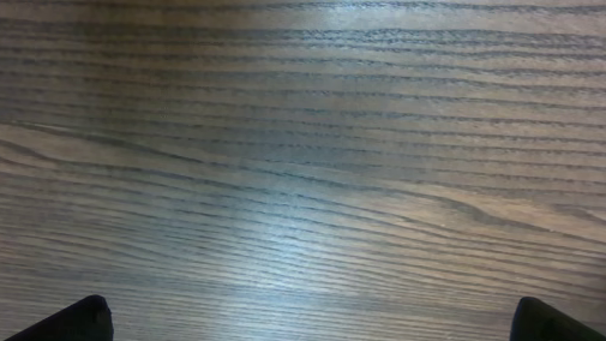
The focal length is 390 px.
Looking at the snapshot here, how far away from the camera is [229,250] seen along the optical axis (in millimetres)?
190

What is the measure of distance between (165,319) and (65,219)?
0.075 m

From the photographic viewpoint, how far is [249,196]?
17.7 centimetres

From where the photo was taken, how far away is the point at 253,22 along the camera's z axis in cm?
14.4

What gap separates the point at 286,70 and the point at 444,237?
11.3 cm

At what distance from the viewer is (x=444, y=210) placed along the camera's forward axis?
186mm

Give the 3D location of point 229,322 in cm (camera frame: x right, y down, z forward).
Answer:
(-4.0, 8.4, 21.2)

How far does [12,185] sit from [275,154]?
0.379ft

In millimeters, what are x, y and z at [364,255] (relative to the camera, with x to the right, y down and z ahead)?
(31, 43, 196)

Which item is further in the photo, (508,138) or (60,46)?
(508,138)

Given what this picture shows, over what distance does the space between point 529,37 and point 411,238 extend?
0.330 ft

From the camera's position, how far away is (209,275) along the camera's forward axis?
0.196 meters

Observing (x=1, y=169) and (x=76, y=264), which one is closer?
(x=1, y=169)

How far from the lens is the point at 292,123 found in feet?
0.533

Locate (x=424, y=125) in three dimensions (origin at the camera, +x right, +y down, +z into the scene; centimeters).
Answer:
(5.1, -1.9, 16.6)

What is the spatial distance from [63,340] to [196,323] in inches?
5.60

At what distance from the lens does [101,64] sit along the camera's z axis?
0.487 ft

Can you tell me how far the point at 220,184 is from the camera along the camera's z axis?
0.569ft

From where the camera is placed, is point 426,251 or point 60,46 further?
point 426,251

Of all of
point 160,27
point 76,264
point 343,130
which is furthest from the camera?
point 76,264

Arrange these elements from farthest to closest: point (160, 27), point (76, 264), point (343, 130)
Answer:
point (76, 264)
point (343, 130)
point (160, 27)

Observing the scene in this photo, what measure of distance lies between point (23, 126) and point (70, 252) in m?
0.064

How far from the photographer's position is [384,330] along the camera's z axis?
0.222 meters
